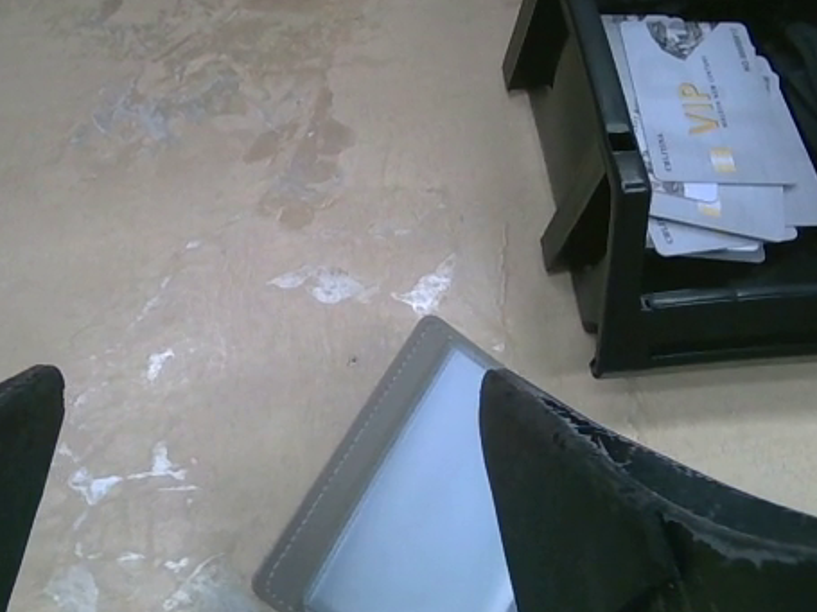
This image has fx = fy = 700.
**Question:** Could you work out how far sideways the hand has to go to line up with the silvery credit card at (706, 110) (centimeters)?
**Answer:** 16.8 cm right

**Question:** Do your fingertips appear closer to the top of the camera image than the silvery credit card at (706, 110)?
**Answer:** no

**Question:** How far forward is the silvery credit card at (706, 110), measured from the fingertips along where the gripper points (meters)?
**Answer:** approximately 0.152 m

